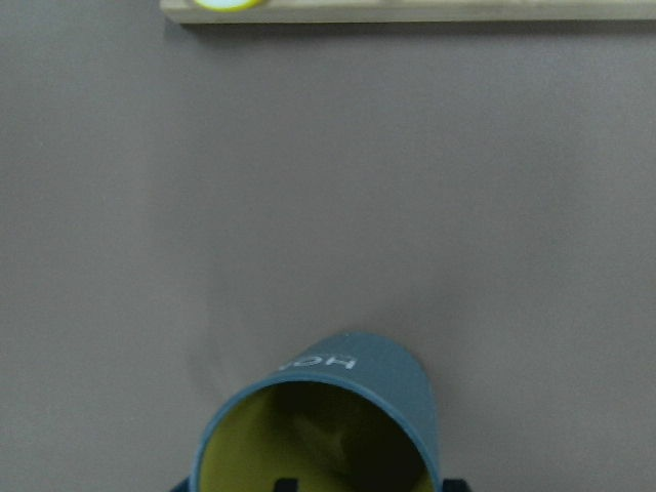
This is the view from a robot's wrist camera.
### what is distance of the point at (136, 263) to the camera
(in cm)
26.9 cm

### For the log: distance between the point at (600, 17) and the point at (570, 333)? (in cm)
14.9 cm

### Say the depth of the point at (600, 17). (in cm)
22.0 cm

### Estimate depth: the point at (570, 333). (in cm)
22.6 cm

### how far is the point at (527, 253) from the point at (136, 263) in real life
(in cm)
20.9 cm

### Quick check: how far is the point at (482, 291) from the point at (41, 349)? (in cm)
25.3 cm

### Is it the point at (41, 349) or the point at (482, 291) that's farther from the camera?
the point at (41, 349)

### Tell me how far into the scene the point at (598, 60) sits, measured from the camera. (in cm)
22.4 cm

